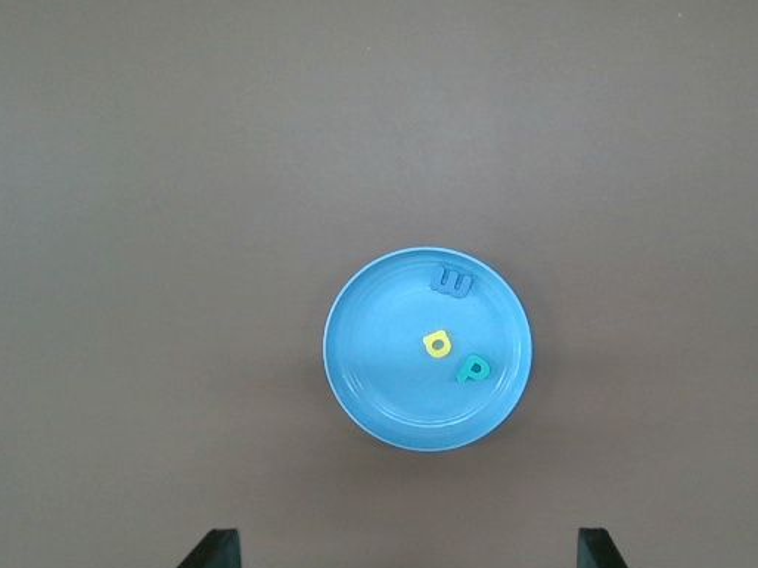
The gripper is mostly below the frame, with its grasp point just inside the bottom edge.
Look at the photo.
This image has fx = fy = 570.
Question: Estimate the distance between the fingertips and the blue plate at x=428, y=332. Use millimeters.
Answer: 400 mm

